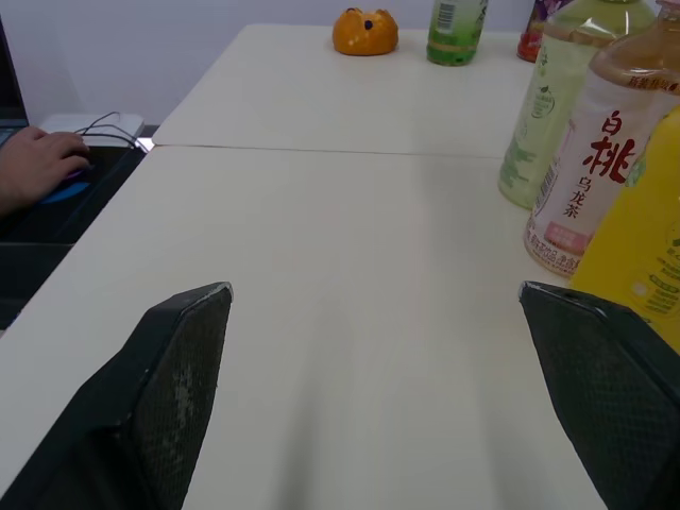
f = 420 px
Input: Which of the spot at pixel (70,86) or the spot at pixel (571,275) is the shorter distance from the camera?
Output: the spot at pixel (571,275)
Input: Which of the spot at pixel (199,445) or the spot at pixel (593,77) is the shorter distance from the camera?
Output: the spot at pixel (199,445)
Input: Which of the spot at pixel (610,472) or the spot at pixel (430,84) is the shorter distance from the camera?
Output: the spot at pixel (610,472)
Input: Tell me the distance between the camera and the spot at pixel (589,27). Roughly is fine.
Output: Roughly 23 centimetres.
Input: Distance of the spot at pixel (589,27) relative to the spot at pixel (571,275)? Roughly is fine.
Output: It's about 14 centimetres.
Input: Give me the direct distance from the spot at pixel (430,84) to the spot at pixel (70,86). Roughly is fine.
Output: Straight line: 71 centimetres.
